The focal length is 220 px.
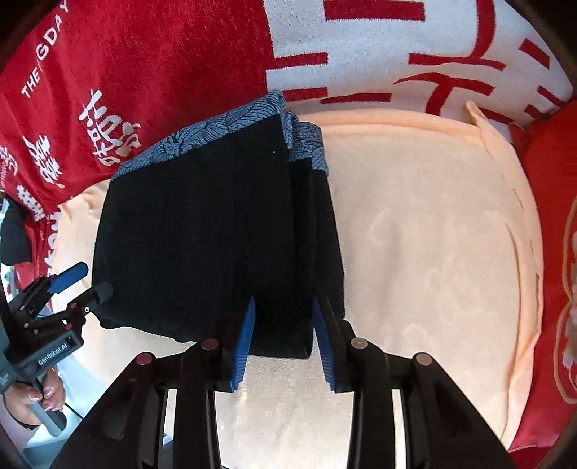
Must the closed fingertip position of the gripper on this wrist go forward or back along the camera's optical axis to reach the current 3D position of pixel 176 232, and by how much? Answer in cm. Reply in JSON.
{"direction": "forward", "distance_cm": 2.6}

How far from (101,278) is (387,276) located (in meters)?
0.267

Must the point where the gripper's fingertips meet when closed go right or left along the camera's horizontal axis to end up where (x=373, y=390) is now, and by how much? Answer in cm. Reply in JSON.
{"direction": "right", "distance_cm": 2.5}

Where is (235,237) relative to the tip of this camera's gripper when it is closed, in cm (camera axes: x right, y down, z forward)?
(-3.3, -4.2, 1.1)

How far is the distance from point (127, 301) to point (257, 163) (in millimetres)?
159

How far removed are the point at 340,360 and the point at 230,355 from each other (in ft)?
0.132

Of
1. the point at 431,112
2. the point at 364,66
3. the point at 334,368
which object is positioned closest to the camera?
the point at 334,368

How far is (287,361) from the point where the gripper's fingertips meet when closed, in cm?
7.9

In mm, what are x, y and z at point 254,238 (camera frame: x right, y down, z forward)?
(-19, -4, 136)

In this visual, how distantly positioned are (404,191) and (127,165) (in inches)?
11.15

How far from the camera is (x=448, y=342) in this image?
13.4cm

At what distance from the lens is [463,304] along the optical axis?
0.443 ft

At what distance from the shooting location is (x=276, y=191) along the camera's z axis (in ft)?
0.457

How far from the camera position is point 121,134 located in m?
0.215

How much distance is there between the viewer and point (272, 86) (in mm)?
162

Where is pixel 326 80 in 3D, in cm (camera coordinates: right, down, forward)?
(3.5, -14.1, 14.8)

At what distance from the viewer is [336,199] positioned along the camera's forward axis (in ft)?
0.609

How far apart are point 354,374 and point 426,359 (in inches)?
1.10

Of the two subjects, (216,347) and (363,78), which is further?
(363,78)

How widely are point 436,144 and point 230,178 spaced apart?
0.192 metres

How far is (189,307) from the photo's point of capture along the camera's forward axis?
14.0 centimetres

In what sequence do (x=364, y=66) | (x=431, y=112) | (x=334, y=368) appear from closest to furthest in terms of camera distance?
(x=334, y=368)
(x=364, y=66)
(x=431, y=112)

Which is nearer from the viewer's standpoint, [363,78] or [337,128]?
[363,78]

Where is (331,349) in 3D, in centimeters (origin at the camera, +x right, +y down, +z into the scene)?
(1.8, 4.0, 7.6)

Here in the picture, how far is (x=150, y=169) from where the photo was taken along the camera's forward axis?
179mm

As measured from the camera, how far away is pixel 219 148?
15.9cm

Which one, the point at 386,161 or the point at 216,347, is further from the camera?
the point at 386,161
